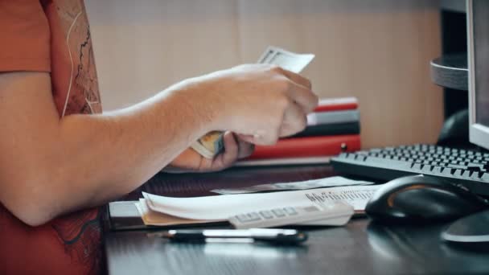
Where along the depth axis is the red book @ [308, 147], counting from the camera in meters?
1.328 m
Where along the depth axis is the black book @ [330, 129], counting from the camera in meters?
1.349 m
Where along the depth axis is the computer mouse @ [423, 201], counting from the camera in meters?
0.905 m
